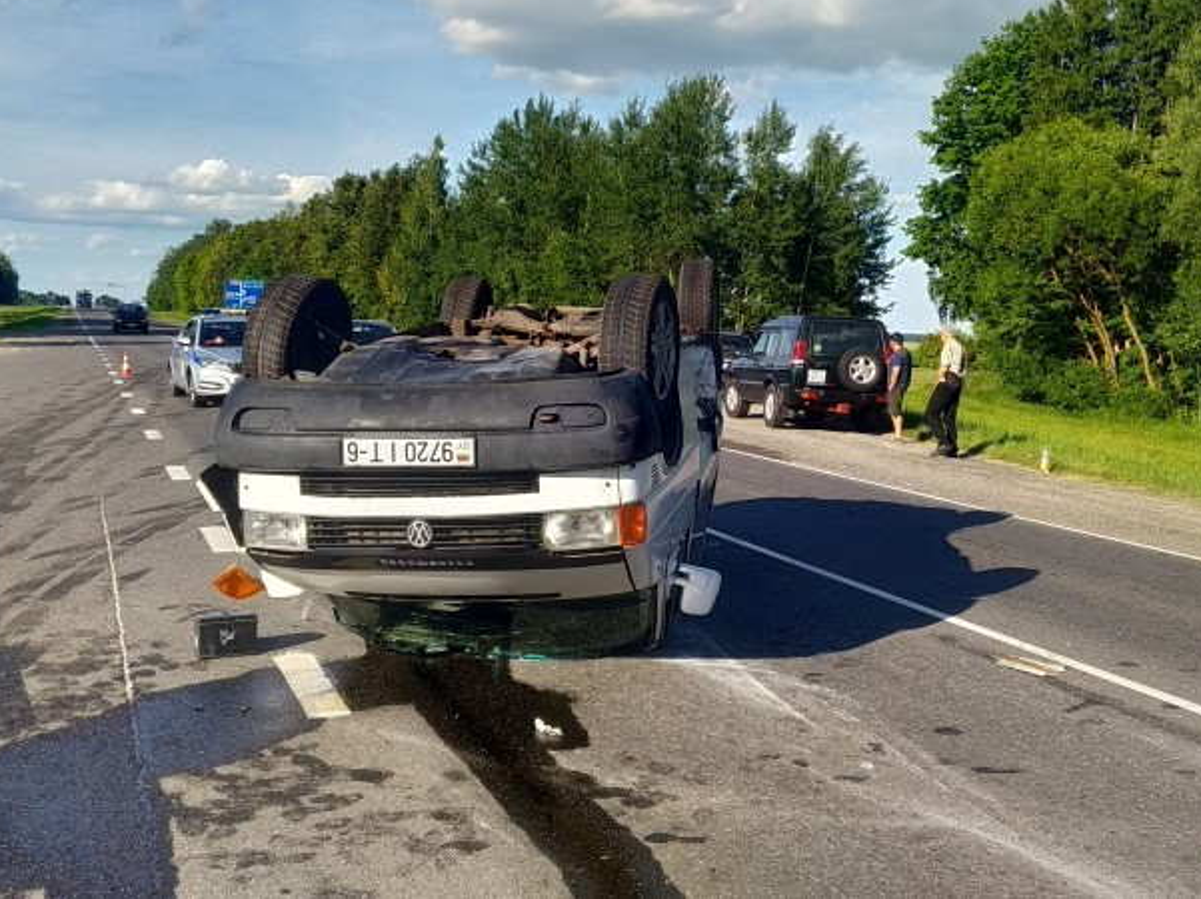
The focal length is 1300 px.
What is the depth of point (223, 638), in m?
6.355
